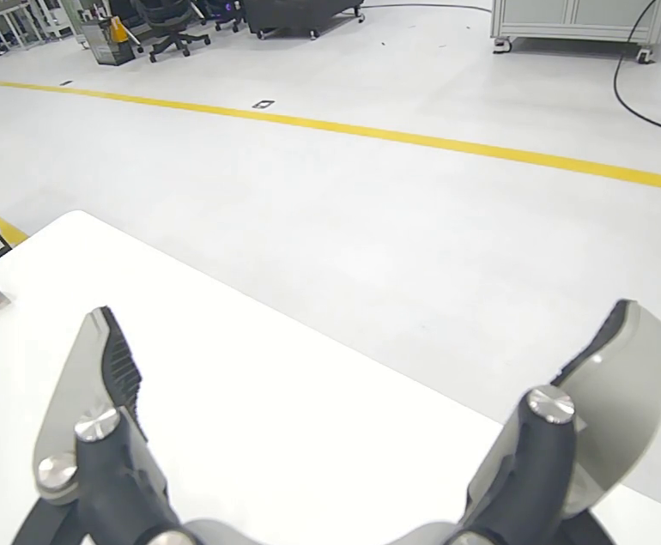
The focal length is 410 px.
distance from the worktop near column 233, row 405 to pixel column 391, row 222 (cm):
124
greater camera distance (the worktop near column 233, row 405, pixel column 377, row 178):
pixel column 377, row 178
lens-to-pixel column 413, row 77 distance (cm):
253
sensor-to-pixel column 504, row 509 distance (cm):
6
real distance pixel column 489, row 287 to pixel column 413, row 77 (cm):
179
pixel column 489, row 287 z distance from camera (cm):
126
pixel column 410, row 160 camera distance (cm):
186
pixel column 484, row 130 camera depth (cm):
195
